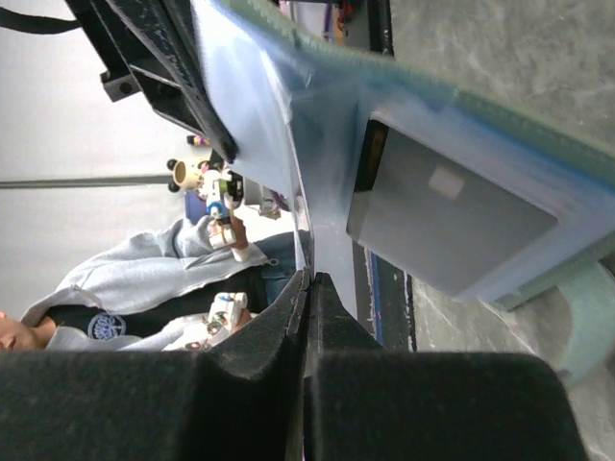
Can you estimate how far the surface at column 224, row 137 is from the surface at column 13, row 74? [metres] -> 3.22
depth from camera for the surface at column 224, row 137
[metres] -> 0.16
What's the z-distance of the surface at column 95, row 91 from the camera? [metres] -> 2.70
